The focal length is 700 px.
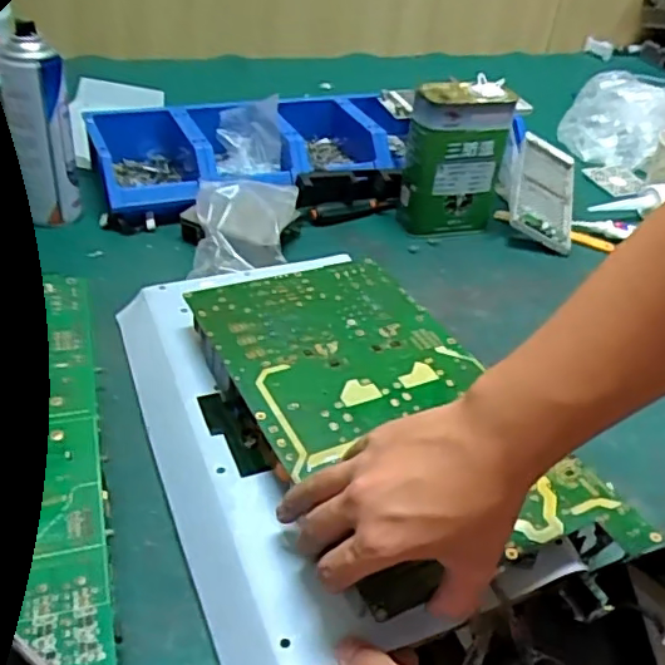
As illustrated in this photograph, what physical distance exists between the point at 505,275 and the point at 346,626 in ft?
1.685

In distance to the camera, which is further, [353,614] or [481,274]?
[481,274]

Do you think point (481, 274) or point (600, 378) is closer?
point (600, 378)

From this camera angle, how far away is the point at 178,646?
0.451 m

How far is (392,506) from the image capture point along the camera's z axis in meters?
0.369

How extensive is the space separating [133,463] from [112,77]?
0.812 metres

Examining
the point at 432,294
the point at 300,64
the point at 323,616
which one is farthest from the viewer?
the point at 300,64

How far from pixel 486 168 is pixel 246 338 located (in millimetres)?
437

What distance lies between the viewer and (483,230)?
0.908m

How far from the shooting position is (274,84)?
134.0 centimetres

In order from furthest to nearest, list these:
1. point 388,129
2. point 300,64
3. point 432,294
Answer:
point 300,64 > point 388,129 > point 432,294

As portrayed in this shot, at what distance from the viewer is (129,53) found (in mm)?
1791

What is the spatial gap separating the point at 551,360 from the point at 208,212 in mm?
542

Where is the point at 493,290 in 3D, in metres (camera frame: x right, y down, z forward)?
(0.184, -0.048, 0.801)

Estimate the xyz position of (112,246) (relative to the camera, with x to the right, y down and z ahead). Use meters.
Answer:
(-0.255, -0.099, 0.811)

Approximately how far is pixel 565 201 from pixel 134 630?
78.0cm

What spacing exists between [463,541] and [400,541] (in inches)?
1.29

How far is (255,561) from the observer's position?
1.515ft

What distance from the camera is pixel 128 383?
629 mm

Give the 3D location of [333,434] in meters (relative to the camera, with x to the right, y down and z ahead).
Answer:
(0.000, 0.074, 0.507)

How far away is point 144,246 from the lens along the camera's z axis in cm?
82.1

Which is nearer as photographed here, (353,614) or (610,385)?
(610,385)

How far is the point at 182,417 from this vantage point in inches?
22.50
